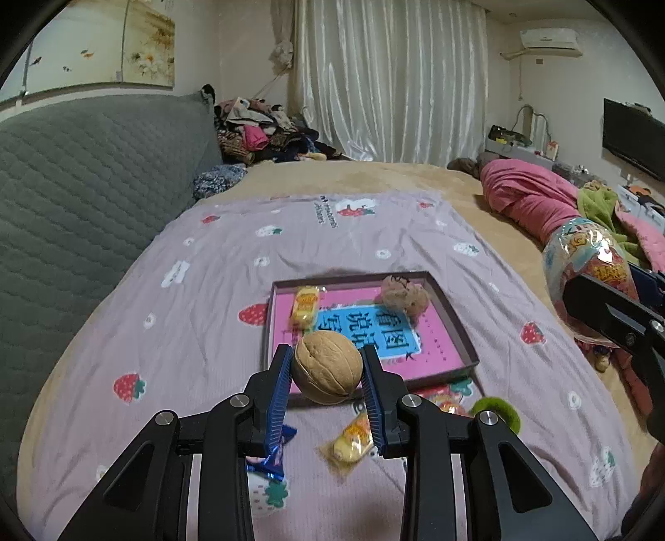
- Is the yellow snack @ 306,305's width bigger than 2 centimeters?
- yes
- what is distance of the small yellow packet @ 343,453 to the camera
Tell me briefly.
- The small yellow packet @ 343,453 sits about 23.7 centimeters away.
- Which is the far one, the tray @ 437,353 or the yellow snack @ 306,305? Tell me briefly.
- That would be the yellow snack.
